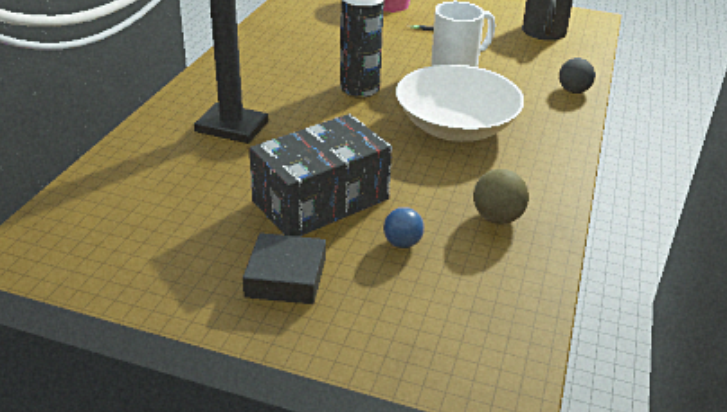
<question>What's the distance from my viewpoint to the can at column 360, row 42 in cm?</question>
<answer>Approximately 94.7 cm.</answer>
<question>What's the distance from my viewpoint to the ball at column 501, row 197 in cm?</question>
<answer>Approximately 76.6 cm.</answer>
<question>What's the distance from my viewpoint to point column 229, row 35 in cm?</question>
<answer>Approximately 84.8 cm.</answer>
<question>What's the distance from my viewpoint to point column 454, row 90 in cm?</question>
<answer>Approximately 98.9 cm.</answer>
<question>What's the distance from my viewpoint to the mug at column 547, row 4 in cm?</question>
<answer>Approximately 112.0 cm.</answer>
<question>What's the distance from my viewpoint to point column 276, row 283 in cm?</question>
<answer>Approximately 69.7 cm.</answer>
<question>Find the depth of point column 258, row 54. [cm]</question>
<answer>The depth is 108.8 cm.</answer>
